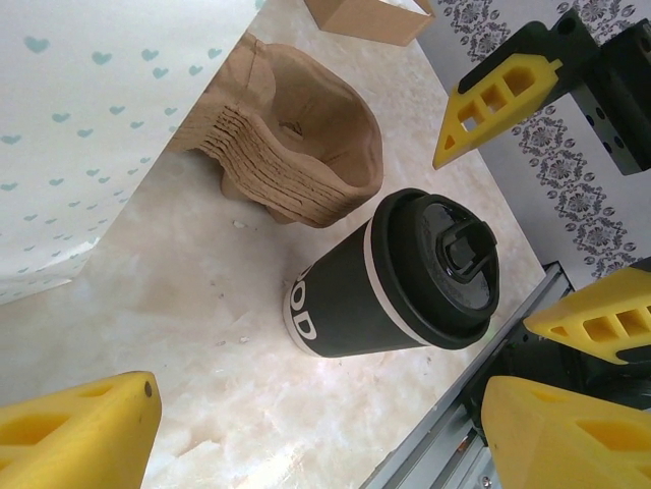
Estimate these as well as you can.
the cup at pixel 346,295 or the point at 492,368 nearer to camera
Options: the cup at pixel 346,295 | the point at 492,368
the cup at pixel 346,295
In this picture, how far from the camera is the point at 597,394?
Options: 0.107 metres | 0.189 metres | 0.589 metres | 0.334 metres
0.334 metres
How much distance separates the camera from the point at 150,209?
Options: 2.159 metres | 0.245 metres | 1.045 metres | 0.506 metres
0.245 metres
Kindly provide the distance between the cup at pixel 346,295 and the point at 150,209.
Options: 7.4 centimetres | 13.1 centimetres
13.1 centimetres
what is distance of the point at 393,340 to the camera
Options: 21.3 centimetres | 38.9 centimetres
21.3 centimetres
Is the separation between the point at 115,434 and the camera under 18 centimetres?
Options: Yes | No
Yes
